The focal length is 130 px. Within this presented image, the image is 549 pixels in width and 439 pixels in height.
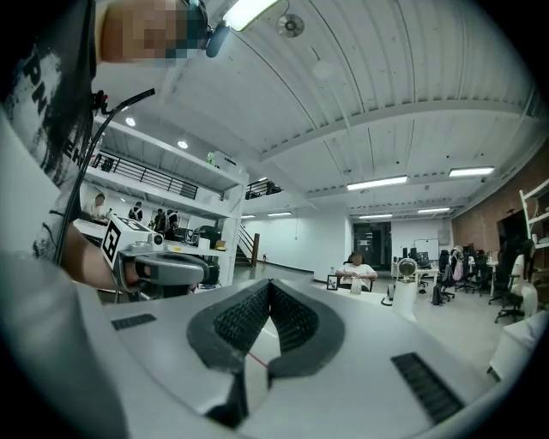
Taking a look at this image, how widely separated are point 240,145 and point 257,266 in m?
4.295

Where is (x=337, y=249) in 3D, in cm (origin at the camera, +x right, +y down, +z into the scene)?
(222.0, 110.4, 410.2)

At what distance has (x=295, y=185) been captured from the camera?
11.686ft

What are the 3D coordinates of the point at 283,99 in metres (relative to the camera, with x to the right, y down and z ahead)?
(0.141, -1.532, 1.338)

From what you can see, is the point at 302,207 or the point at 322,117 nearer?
the point at 322,117

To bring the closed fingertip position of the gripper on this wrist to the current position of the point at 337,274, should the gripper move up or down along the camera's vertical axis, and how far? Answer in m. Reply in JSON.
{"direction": "down", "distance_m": 1.005}

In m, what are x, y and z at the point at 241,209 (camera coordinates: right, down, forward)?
(-0.373, -0.097, 1.522)

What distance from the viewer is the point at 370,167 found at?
2.263 metres

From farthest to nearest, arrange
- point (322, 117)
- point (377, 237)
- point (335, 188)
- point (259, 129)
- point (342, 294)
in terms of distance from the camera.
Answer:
1. point (377, 237)
2. point (335, 188)
3. point (259, 129)
4. point (322, 117)
5. point (342, 294)

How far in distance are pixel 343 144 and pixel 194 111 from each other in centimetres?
249.4

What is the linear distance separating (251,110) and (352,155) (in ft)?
6.301

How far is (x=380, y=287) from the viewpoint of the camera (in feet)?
10.624

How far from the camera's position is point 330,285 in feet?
3.819

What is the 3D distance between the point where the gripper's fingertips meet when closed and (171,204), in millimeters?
1644

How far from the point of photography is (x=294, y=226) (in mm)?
5472

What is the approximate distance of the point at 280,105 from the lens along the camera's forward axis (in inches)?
55.87

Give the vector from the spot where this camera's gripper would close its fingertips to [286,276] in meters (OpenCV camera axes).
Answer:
(0.484, 1.915, 3.994)

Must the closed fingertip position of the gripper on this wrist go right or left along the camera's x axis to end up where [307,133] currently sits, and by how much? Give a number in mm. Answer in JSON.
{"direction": "right", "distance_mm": 555}

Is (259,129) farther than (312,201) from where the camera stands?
No

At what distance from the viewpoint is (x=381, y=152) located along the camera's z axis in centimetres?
179.4

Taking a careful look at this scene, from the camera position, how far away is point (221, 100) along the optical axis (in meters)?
1.373

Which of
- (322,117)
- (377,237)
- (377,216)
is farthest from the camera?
(377,237)

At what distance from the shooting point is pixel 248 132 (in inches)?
77.05

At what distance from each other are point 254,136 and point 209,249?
1.940m

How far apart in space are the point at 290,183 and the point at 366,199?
2700mm

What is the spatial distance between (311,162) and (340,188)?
1.333m

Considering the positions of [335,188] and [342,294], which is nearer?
[342,294]
